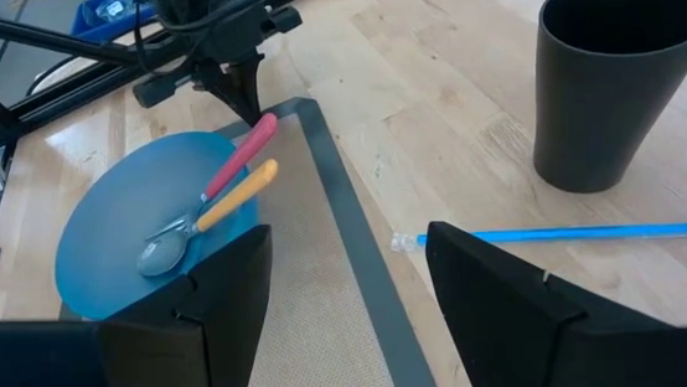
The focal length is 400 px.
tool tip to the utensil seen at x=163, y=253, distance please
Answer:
29 centimeters
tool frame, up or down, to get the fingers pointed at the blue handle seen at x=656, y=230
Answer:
Down
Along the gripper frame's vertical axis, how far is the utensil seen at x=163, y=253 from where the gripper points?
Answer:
Down 14 centimeters
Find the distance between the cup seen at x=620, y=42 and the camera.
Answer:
25 centimeters
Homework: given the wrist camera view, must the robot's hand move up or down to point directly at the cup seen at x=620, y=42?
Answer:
Up
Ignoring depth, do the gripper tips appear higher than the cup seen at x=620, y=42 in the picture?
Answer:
No
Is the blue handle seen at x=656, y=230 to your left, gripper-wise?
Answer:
No
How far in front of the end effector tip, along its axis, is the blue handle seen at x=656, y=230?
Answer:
13 centimeters
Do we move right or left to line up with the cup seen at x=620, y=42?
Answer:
Right
